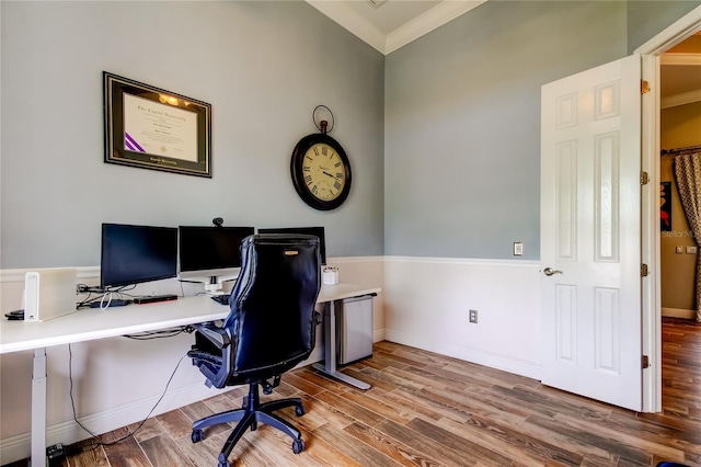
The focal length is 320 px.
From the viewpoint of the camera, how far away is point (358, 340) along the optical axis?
117 inches

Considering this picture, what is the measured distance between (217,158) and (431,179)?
6.83ft

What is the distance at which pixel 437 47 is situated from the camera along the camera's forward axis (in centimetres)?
332

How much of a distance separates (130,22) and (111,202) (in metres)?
1.14

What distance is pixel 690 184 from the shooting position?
14.7ft

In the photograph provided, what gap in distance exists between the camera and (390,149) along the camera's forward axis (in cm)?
373

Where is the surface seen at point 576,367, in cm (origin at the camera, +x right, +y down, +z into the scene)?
(166, 99, 233)

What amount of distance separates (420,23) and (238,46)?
199cm

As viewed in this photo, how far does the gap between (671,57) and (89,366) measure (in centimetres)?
562

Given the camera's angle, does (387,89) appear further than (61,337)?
Yes

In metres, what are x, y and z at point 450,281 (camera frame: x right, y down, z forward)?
(1.00, 0.48, 3.17)

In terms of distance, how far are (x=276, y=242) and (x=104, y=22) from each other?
176 cm

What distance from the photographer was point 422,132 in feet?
11.2

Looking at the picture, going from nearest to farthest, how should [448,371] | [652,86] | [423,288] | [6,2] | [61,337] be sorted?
[61,337] → [6,2] → [652,86] → [448,371] → [423,288]

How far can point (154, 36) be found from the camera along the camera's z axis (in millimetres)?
2102

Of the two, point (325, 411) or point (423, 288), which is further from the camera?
point (423, 288)

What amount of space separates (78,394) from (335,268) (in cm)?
188

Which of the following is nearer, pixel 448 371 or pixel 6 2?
pixel 6 2

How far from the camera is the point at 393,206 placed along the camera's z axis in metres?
3.69

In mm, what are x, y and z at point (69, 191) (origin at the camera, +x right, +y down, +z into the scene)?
(-1594, -239, 1799)

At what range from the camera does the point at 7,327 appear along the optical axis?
136 cm

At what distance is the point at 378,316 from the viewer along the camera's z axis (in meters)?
3.65

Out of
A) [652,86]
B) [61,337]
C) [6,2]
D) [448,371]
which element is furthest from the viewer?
[448,371]
